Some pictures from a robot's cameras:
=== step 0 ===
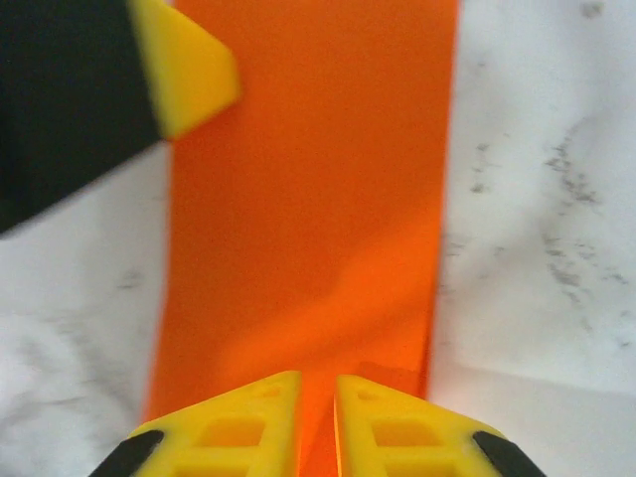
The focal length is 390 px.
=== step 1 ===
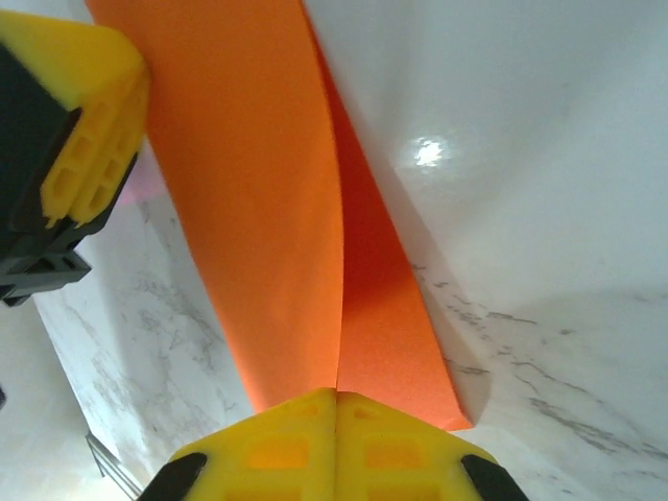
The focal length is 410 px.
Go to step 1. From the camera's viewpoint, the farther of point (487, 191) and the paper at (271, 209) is the paper at (271, 209).
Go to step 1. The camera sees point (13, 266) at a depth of 12 cm.
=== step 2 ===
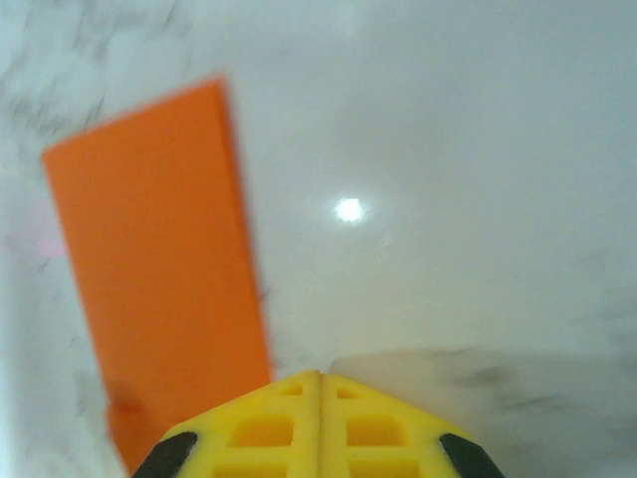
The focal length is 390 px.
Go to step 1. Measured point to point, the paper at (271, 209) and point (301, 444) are 7 cm apart.
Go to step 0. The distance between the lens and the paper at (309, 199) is 12 cm.
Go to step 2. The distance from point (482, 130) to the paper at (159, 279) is 11 cm.
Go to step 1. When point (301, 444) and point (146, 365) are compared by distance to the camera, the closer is point (301, 444).
